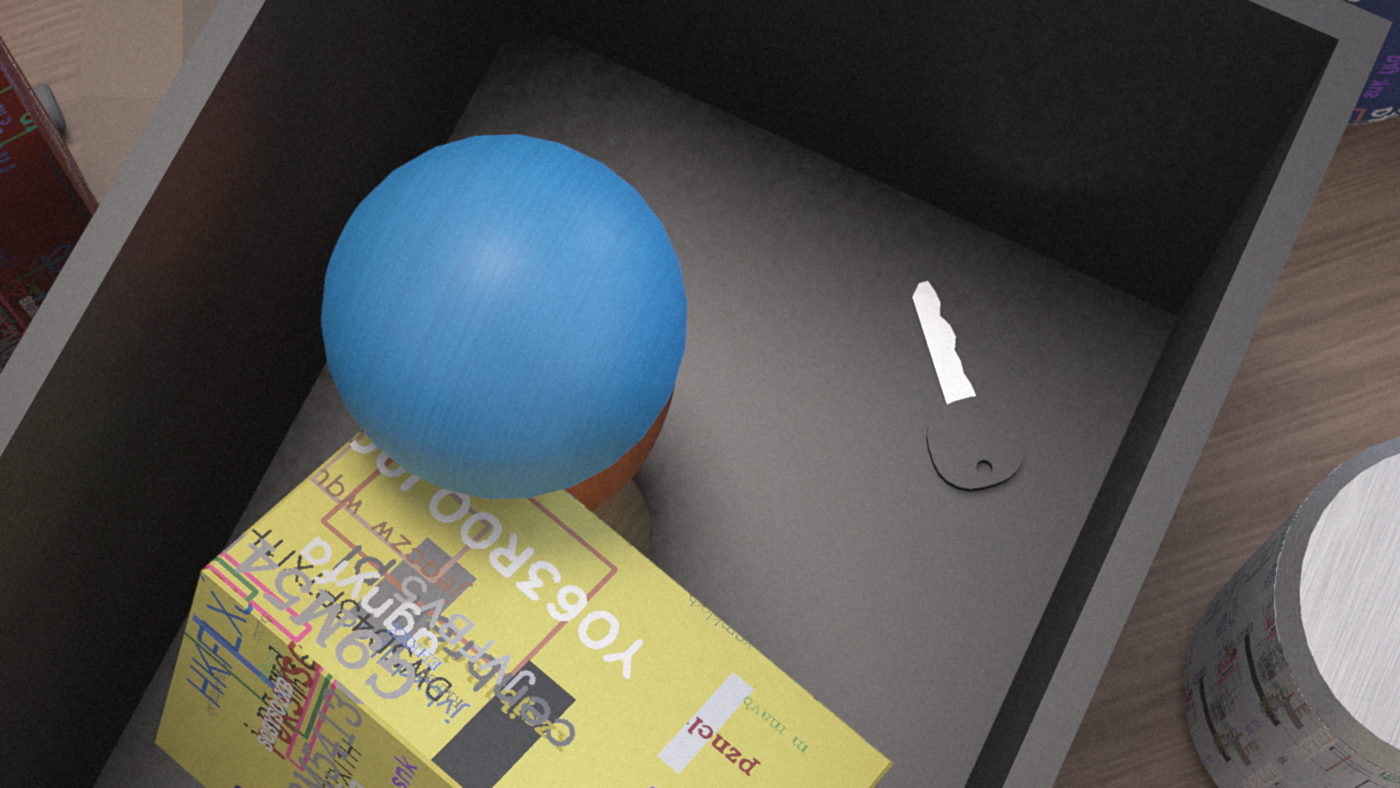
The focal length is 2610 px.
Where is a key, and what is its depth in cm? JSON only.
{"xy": [964, 413], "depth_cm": 63.9}
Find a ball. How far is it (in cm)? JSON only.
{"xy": [504, 316], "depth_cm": 45.8}
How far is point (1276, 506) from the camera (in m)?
0.641
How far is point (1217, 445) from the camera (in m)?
0.645
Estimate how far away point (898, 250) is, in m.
0.654
